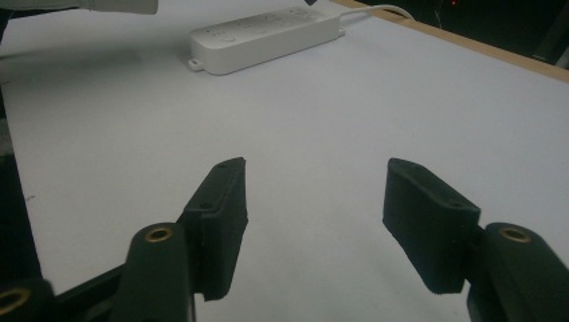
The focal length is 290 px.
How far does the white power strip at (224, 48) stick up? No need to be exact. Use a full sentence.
As it sits, the white power strip at (224, 48) is 0.03 m tall.
